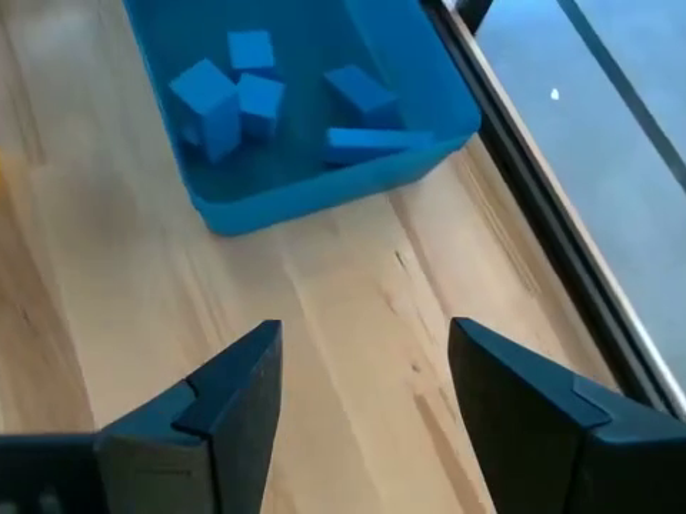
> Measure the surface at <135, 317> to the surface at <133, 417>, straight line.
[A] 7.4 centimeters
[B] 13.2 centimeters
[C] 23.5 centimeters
C
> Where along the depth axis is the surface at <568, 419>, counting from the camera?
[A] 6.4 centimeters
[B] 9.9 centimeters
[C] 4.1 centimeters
A
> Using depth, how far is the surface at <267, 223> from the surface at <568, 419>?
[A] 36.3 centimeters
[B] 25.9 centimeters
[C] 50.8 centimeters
B
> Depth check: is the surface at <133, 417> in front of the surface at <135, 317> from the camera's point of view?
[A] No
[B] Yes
B
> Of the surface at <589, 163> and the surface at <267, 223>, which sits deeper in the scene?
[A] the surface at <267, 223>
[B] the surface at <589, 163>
B
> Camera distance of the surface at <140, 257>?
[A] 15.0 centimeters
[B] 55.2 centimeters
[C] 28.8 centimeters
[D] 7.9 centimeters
C
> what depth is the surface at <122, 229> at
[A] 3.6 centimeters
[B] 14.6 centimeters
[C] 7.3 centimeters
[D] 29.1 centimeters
D
